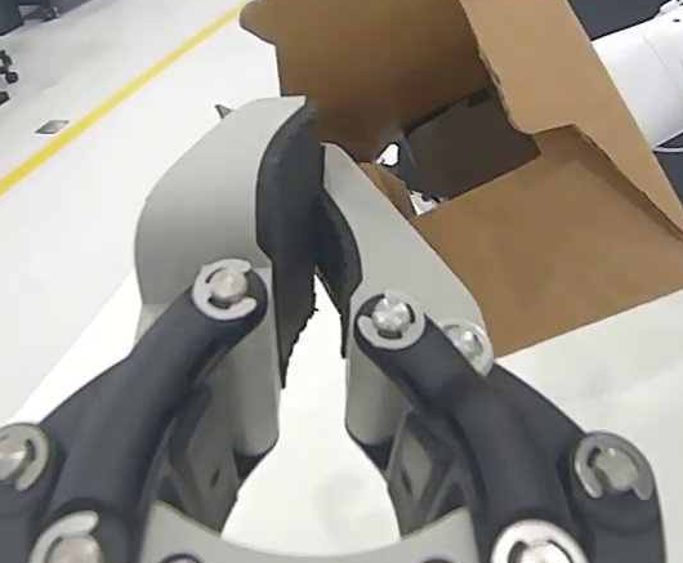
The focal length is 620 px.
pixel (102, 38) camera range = 346.9 cm
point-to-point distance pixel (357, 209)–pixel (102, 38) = 393.1 cm
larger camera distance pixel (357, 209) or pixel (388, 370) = pixel (357, 209)
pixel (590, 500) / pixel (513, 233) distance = 9.0 cm
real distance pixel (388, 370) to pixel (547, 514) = 2.5 cm
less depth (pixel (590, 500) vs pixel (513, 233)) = pixel (590, 500)
